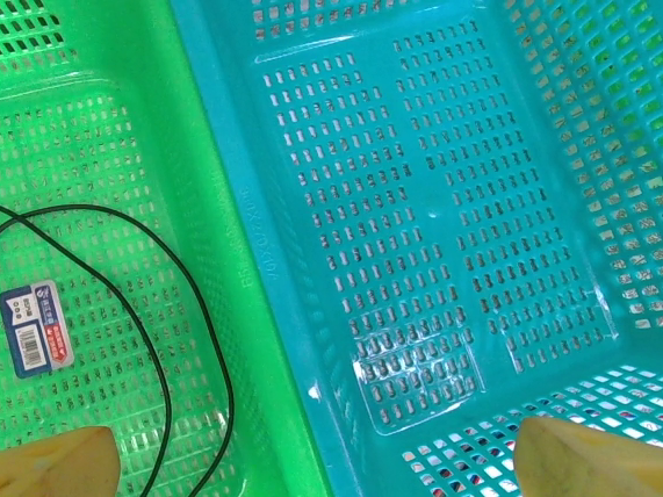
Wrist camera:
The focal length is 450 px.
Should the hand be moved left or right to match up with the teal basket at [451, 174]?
right

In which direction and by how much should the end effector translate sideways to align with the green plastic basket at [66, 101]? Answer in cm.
16.2 cm to the left

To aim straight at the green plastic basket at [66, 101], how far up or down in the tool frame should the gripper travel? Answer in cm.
4.8 cm up

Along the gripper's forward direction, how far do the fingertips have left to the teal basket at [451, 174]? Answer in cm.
roughly 25.0 cm

